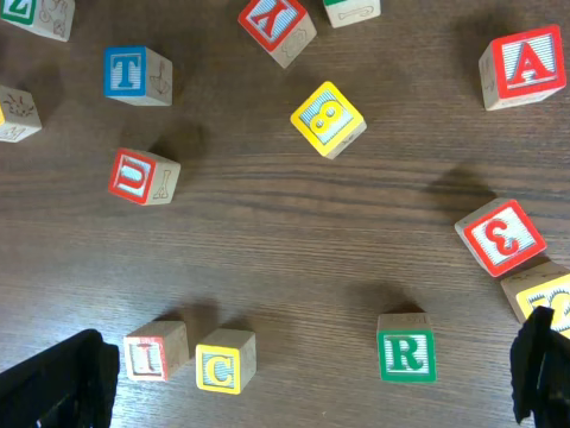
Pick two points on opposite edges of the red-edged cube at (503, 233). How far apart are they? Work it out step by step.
True size: about 3.2 cm
Edges: (473, 254), (527, 218)
Apparent size = sqrt((527 - 473)^2 + (254 - 218)^2) = 65 px
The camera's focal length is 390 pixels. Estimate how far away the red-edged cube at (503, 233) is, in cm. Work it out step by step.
Depth = focal length * true size / apparent size = 390 * 3.2 / 65 = 19.2 cm
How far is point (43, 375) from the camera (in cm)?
6.9
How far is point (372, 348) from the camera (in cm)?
24.7
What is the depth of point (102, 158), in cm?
28.6
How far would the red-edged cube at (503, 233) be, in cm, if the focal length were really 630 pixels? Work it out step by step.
Depth = focal length * true size / apparent size = 630 * 3.2 / 65 = 31.0 cm
